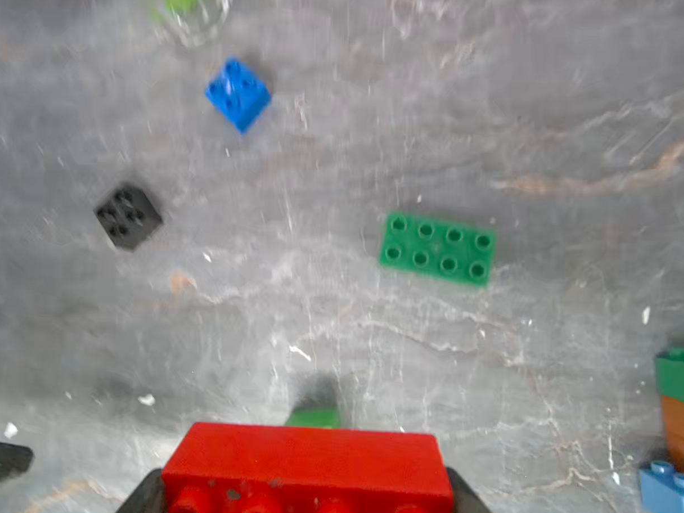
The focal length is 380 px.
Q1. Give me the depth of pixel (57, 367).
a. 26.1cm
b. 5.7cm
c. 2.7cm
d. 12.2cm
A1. a. 26.1cm

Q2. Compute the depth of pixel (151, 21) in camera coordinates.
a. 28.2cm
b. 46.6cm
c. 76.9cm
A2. a. 28.2cm

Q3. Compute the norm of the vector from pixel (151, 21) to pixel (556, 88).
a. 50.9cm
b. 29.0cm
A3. b. 29.0cm

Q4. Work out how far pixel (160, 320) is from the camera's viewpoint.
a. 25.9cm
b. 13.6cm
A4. a. 25.9cm

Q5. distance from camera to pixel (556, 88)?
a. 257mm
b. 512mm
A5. a. 257mm

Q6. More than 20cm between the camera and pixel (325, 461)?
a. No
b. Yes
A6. a. No

